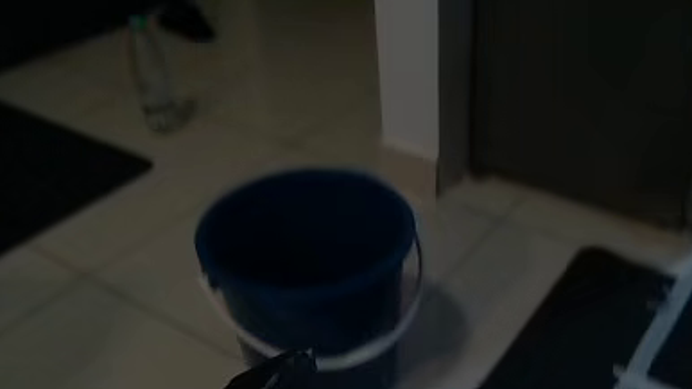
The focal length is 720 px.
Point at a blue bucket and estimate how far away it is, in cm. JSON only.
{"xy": [309, 273], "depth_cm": 100.8}
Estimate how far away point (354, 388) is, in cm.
89.7
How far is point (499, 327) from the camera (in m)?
1.06
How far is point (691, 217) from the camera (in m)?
1.21
